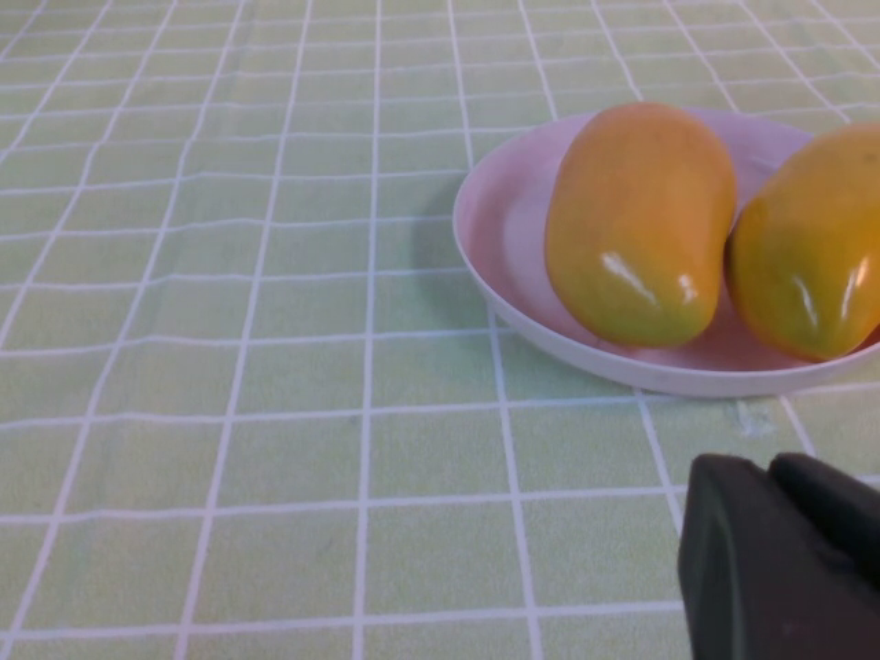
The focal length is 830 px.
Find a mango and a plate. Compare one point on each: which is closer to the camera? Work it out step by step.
Mango: at (642, 200), depth ≈ 27.9 cm
Plate: at (502, 200), depth ≈ 37.6 cm
Depths: 27.9 < 37.6
Answer: mango
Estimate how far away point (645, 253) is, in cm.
26.8
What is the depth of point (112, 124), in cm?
46.0
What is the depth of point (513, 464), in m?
0.27
